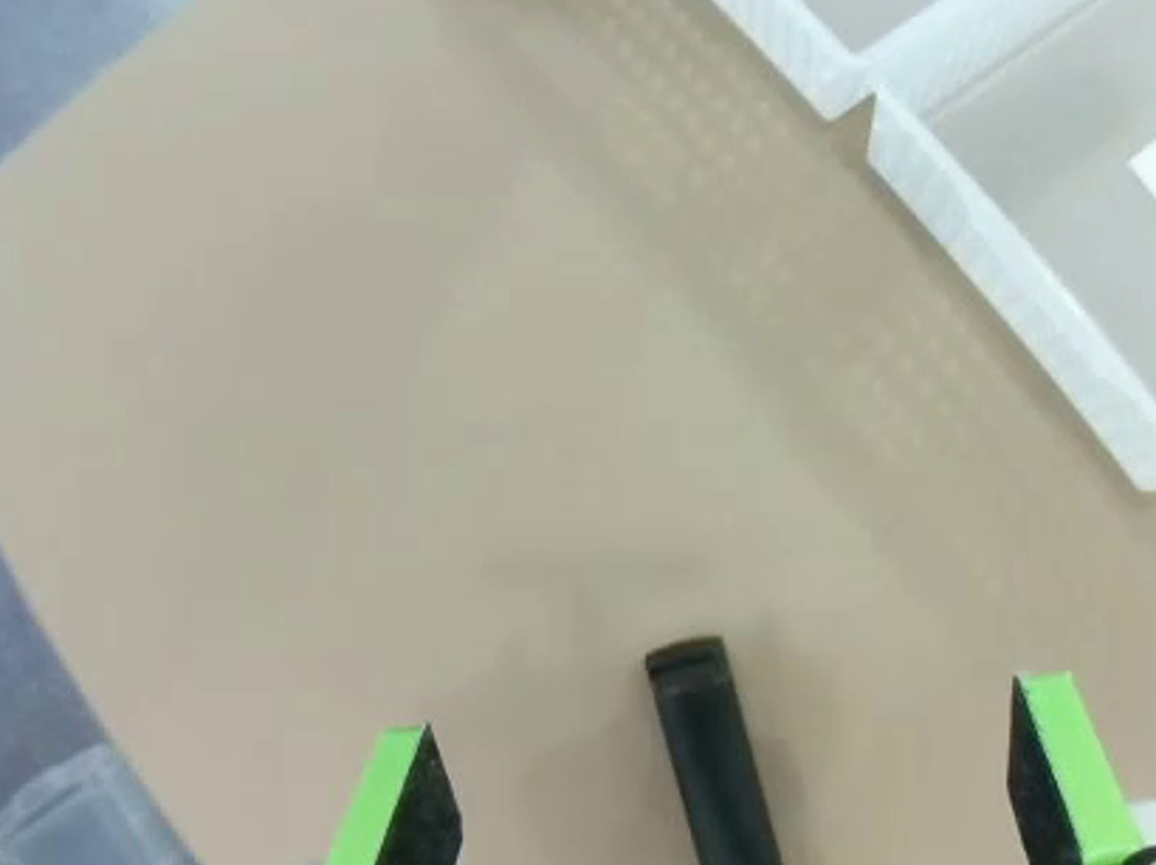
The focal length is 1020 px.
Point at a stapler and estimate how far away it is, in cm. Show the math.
Location: (720, 795)
Edge pixels: (682, 801), (759, 780)
Size in the image = √((759 − 682)² + (801 − 780)²) = 80 px
Actual size ≈ 3.0 cm
Depth = focal length × actual size ÷ size in the image = 1020 × 3.0 ÷ 80 = 38.2 cm
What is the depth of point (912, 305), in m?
0.427
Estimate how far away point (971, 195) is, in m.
0.356
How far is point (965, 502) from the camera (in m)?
0.415
